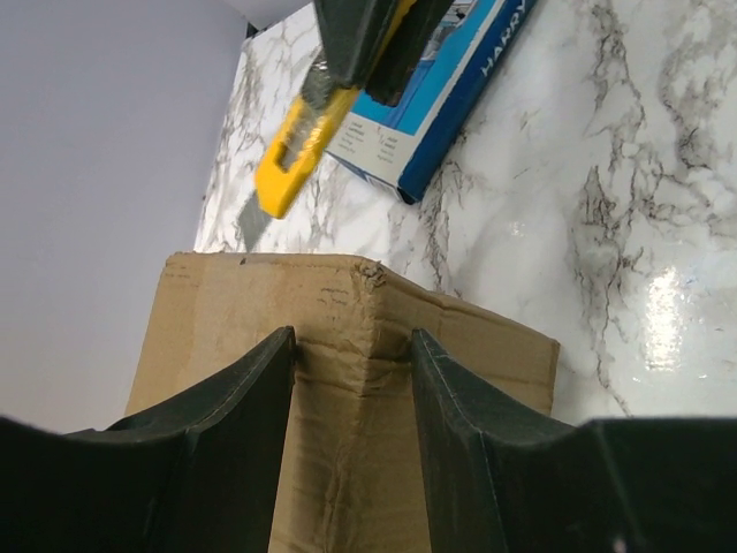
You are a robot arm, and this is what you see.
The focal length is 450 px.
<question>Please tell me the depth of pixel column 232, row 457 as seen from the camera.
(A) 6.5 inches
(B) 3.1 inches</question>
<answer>(B)</answer>
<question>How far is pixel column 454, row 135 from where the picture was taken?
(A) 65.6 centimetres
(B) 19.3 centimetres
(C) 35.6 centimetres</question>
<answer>(C)</answer>
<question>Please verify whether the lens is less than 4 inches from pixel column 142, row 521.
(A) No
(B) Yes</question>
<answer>(B)</answer>
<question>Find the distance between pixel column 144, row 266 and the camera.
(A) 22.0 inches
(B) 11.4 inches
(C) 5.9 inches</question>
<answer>(A)</answer>
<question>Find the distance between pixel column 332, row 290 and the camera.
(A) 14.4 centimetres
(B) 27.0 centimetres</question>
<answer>(A)</answer>
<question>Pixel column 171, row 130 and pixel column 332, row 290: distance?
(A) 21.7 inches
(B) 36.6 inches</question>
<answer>(A)</answer>
